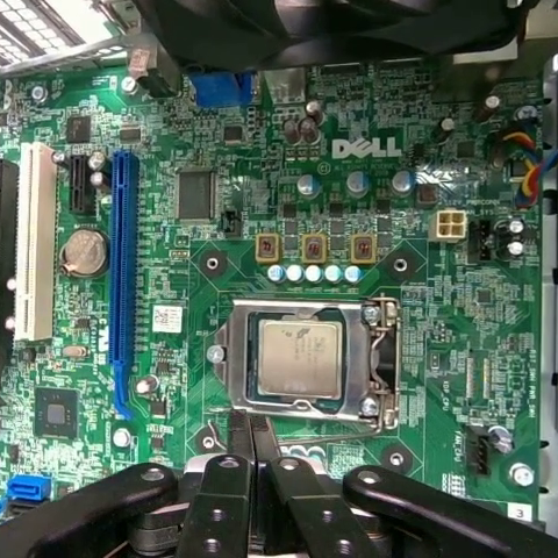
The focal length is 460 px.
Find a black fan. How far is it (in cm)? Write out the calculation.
Position in the image: (235, 35)
Edge pixels: (156, 36), (516, 36)
Size in the image = 516 - 156 = 360 px
Actual size ≈ 9.4 cm
Distance = focal length × actual size / size in the image = 460 × 9.4 / 360 = 12.0 cm
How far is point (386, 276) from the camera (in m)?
0.180
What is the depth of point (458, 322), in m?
0.174
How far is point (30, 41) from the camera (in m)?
0.188
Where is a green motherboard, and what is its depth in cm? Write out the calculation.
Position in the image: (313, 229)
Edge pixels: (52, 296), (540, 290)
Size in the image = √((540 - 52)² + (296 - 290)²) = 488 px
Actual size ≈ 20.1 cm
Distance = focal length × actual size / size in the image = 460 × 20.1 / 488 = 18.9 cm
